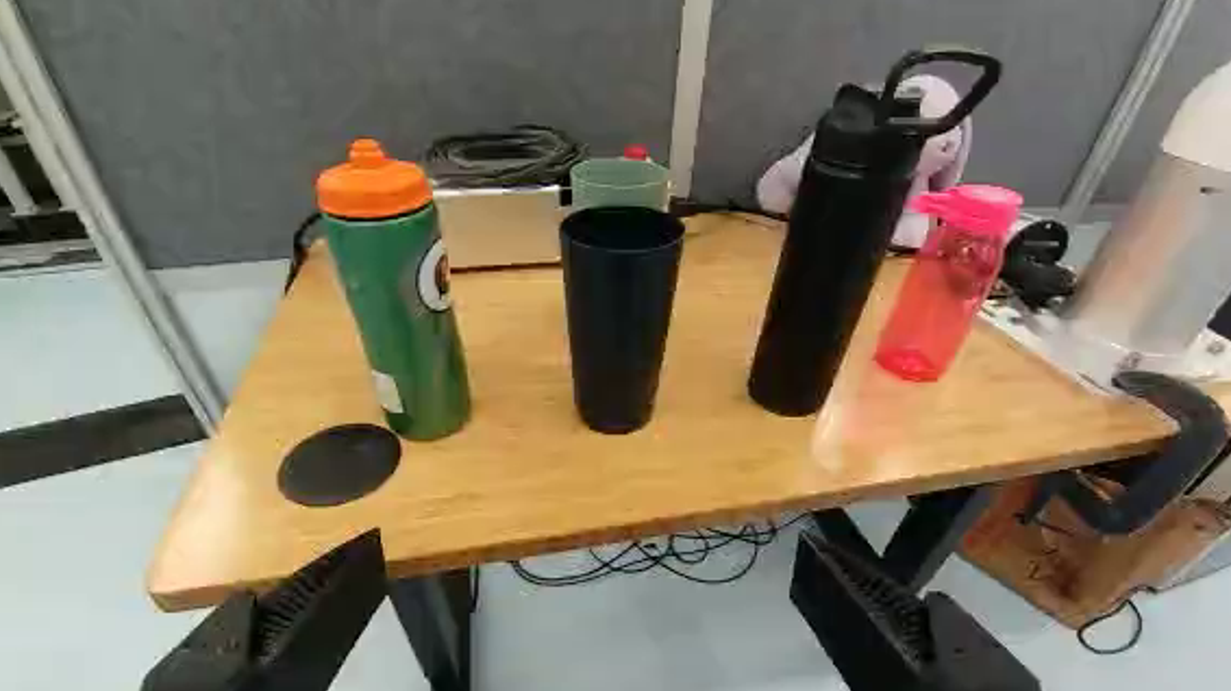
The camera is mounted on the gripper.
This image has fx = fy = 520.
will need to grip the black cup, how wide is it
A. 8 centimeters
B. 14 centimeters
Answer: A.
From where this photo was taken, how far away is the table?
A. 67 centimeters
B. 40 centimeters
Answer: B.
